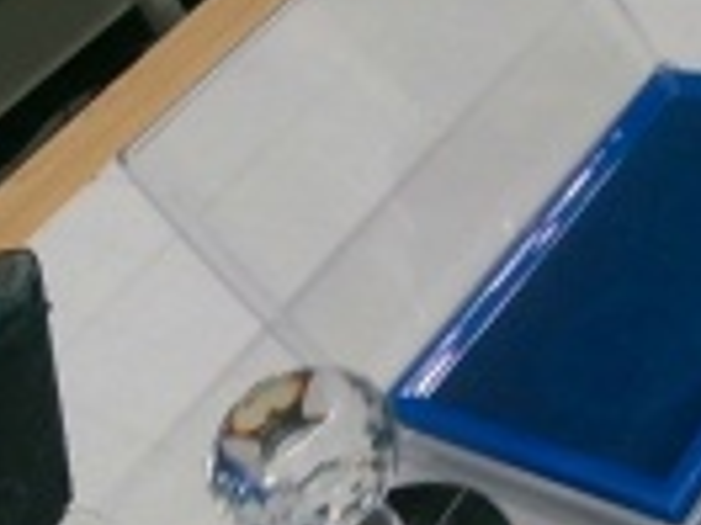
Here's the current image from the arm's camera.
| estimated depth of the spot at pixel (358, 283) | 282 millimetres |
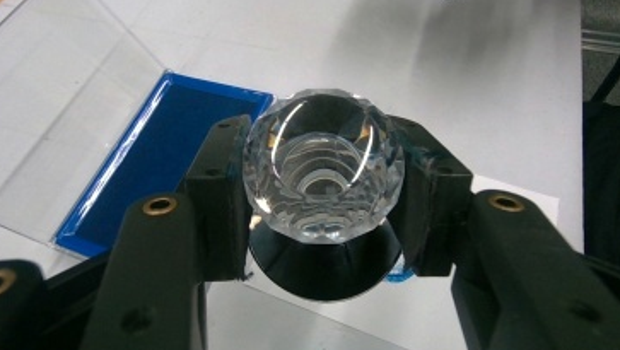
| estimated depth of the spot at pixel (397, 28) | 284 millimetres |
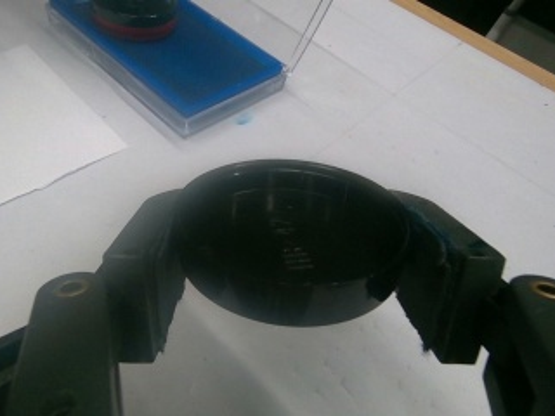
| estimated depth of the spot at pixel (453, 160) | 251 millimetres |
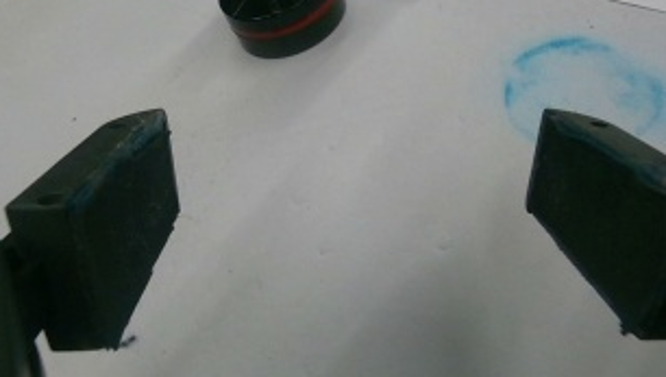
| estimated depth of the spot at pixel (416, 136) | 161 millimetres |
